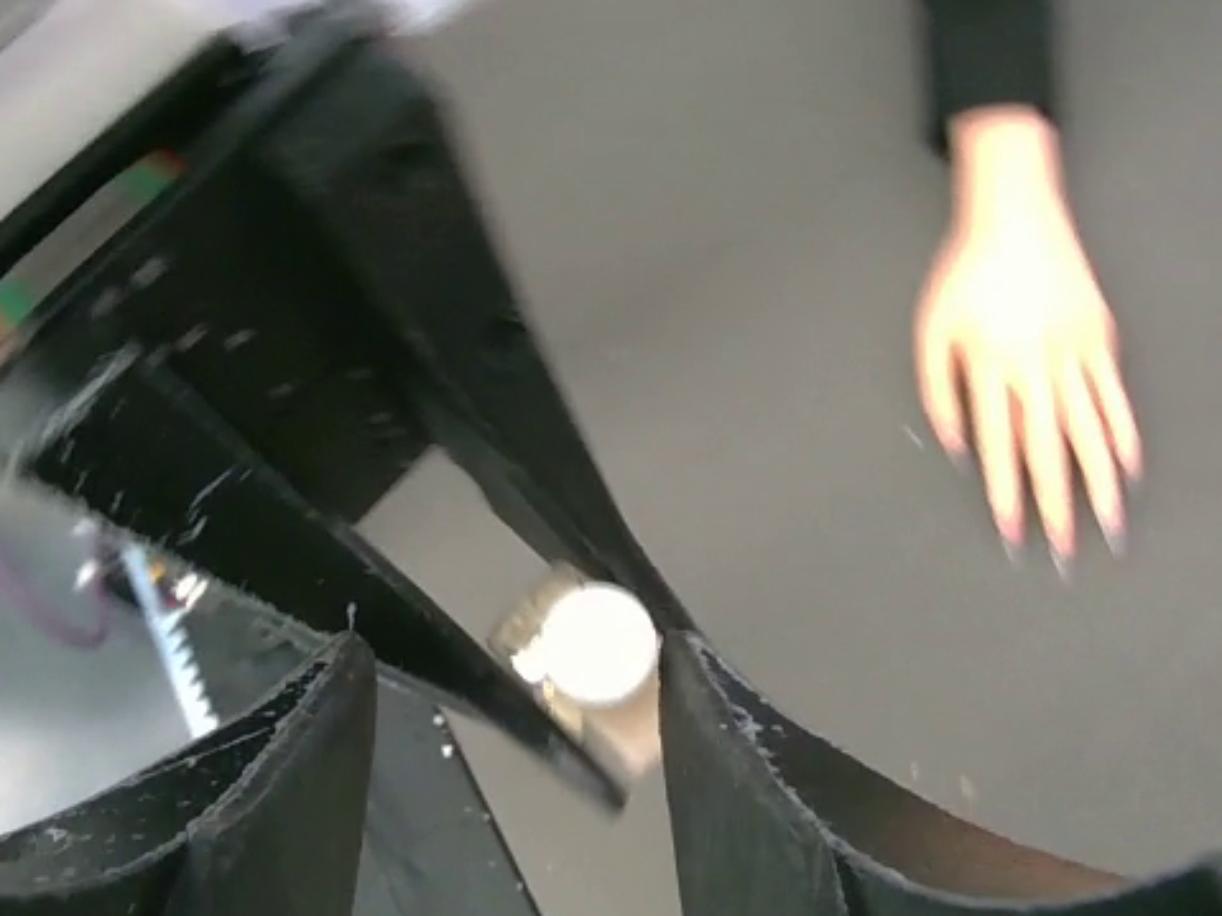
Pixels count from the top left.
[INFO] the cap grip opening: 19 mm
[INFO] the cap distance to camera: 158 mm
